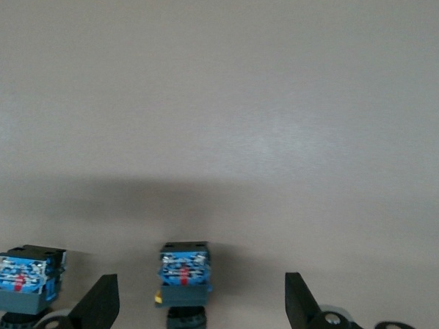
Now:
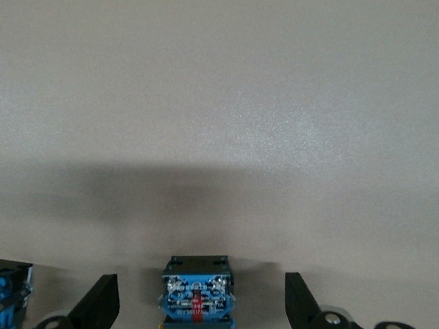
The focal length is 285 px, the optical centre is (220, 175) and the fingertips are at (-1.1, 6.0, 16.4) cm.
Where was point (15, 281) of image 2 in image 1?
[56, 260]
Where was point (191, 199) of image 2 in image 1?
[182, 201]
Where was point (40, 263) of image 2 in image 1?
[71, 249]
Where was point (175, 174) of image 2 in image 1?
[170, 183]
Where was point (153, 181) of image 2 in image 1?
[152, 188]
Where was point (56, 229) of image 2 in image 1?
[82, 224]
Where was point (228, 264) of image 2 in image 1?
[207, 246]
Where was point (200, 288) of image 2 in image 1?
[185, 261]
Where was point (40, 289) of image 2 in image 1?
[71, 268]
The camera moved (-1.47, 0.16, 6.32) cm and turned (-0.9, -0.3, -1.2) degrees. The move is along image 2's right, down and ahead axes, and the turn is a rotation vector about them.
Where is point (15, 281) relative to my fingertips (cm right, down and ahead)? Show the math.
Match in image 1: (56, 260)
Lens distortion: small
Corrected for the turn = (56, 260) rotated by (0.9, 0.3, 1.2) degrees = (57, 251)
Shift in x = 57 - 15 = 42 px
Pixels from centre = 57 - 220 = -163 px
Depth = (focal length · move right - pixels from centre · move ahead) / shift = (285 · (-1.47) - (-163) · 6.32) / 42 = (-418.95 - (-1030.16)) / 42 = 611.21 / 42 = 14.6 cm
Right of the camera ≈ -10.7 cm
Down from the camera ≈ 5.5 cm
Offset = (right, down, depth) - fingertips = (-10.7, 5.5, 14.6) - (-1.1, 6.0, 16.4) = (-9.6, -0.5, -1.8) cm
If I closed now, would that point be between the fingertips? no
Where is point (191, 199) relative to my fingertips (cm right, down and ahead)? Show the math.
Match in image 1: (182, 201)
Lens distortion: small, but the shift is too small to rely on once the turn is undone
Depth ≈ 15.9 cm
Right of the camera = (x - centre x) · depth / focal length = (191 - 220) · 15.9 / 285 = -1.6 cm
Down from the camera = (y - centre y) · depth / focal length = (199 - 175) · 15.9 / 285 = 1.3 cm
Offset = (right, down, depth) - fingertips = (-1.6, 1.3, 15.9) - (-1.1, 6.0, 16.4) = (-0.5, -4.7, -0.5) cm
If I closed now, would that point be between the fingertips? no
